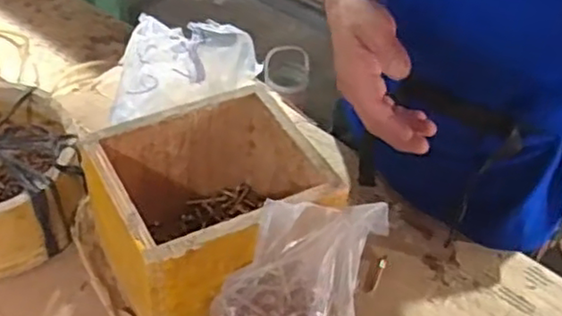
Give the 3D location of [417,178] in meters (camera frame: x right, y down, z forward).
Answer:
(0.159, 0.025, 0.770)

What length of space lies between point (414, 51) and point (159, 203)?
33.0 centimetres

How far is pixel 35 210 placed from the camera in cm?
68.7

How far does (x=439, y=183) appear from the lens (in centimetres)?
74.9

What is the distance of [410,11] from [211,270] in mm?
334

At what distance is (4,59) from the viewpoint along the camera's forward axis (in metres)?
2.137

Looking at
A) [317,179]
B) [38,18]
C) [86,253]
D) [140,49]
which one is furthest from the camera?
[38,18]

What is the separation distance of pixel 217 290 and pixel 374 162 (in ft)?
0.948

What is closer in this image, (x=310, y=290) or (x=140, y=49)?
(x=310, y=290)

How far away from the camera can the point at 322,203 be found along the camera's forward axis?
63.0 cm

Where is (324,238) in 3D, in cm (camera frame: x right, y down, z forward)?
(4.1, 7.6, 61.3)

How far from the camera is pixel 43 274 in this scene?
0.743m

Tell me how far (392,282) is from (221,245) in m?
0.269

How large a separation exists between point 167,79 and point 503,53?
0.390 meters

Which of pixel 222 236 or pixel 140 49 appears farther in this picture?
pixel 140 49

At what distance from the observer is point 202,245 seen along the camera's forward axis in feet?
1.878

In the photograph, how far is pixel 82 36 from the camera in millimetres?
2373

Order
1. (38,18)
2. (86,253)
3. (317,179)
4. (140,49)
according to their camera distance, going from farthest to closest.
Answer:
(38,18) → (140,49) → (86,253) → (317,179)

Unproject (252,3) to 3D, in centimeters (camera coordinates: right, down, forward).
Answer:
(-11.5, -61.1, 263.8)

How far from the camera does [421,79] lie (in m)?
0.719

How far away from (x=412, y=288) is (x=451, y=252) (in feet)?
0.247

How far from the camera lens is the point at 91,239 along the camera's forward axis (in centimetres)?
76.5
